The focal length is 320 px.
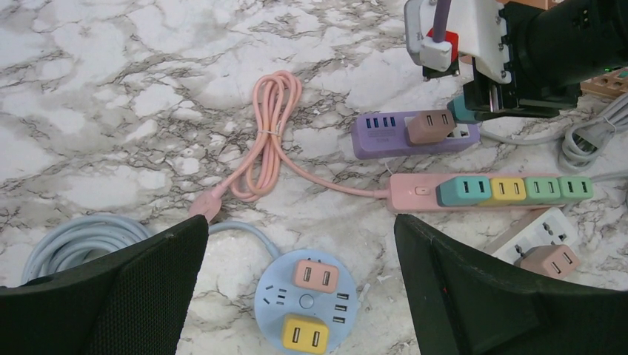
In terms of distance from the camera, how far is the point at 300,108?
41.9cm

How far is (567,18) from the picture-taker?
0.665ft

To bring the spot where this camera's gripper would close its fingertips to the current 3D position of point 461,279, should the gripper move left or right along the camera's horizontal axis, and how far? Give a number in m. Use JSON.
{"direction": "right", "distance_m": 0.046}

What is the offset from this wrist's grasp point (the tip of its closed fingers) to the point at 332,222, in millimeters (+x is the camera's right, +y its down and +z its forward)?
(26, 30, 237)

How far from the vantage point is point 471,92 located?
248 mm

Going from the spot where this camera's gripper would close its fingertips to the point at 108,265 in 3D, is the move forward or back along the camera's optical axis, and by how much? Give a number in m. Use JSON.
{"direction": "back", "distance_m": 0.064}

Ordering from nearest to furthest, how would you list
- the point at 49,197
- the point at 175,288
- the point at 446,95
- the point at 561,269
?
1. the point at 175,288
2. the point at 561,269
3. the point at 49,197
4. the point at 446,95

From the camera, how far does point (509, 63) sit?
22.8 cm

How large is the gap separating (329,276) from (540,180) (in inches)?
10.18

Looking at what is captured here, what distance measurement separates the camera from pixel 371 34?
1.514ft

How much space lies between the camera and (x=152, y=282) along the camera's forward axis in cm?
9.7

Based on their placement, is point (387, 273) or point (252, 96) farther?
point (252, 96)

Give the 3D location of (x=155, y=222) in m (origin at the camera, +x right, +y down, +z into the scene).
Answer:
(-0.183, 0.047, 0.361)

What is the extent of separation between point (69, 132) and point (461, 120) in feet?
1.484

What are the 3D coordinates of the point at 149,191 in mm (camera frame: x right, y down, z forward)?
(-193, 12, 369)

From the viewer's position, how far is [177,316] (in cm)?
11.6

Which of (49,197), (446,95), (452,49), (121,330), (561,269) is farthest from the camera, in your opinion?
(446,95)

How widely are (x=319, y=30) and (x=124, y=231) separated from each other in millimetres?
356

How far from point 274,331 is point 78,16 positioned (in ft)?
1.519

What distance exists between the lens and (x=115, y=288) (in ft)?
0.259

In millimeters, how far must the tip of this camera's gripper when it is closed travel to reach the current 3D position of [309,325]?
175

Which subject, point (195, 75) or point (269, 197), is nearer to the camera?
point (269, 197)

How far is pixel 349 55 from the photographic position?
448 millimetres

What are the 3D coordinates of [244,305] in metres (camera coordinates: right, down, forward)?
(-0.080, 0.137, 0.351)

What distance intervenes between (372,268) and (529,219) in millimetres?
209

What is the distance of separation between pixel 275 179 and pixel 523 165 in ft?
1.113

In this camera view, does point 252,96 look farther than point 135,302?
Yes
